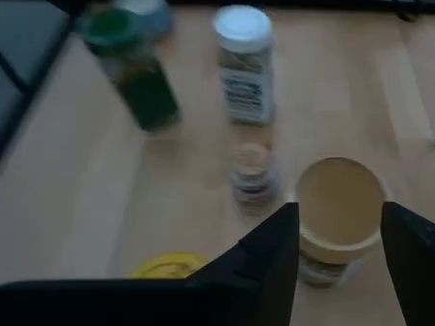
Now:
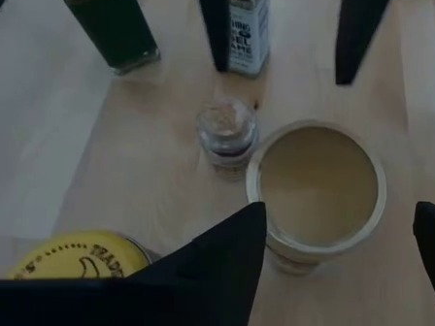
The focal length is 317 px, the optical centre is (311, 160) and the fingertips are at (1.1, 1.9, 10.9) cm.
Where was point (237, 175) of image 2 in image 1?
[260, 209]
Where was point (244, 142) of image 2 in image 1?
[266, 180]
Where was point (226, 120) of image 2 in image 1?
[252, 162]
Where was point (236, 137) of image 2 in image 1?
[261, 176]
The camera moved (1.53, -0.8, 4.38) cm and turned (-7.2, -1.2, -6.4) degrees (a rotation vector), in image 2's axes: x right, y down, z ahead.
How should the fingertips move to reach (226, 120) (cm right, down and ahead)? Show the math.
Match in image 1: (252, 162)
Lens distortion: small
Corrected for the turn = (252, 162) rotated by (7.2, 1.2, 6.4) degrees = (261, 116)
Shift in x = 261 − 226 = 35 px
Pixels from centre = 261 − 311 = -50 px
Depth = (focal length × move right − pixels from centre × move ahead) ÷ shift = (317 × 1.53 − (-50) × 4.38) ÷ 35 = (485.01 − (-219)) ÷ 35 = 704.01 ÷ 35 = 20.1 cm
Right of the camera = (x − centre x) × depth ÷ focal length = (226 − 311) × 20.1 ÷ 317 = -5.4 cm
Down from the camera = (y − centre y) × depth ÷ focal length = (120 − 160) × 20.1 ÷ 317 = -2.5 cm
From the fingertips = (right, down, depth) − fingertips = (-5.4, -2.5, 20.1) − (1.1, 1.9, 10.9) = (-6.5, -4.4, 9.2) cm
Between the fingers? no
